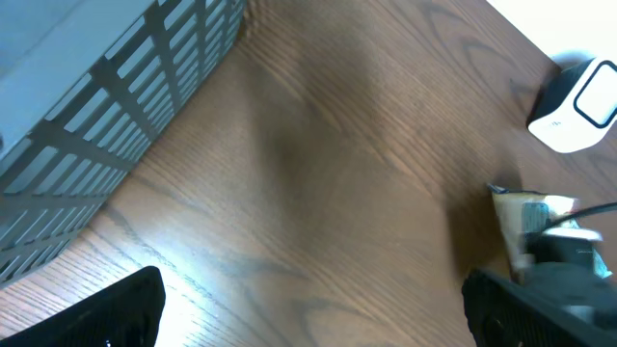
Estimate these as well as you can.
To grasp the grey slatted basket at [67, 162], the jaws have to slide left.
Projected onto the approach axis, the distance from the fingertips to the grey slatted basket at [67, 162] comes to 3.8 in.
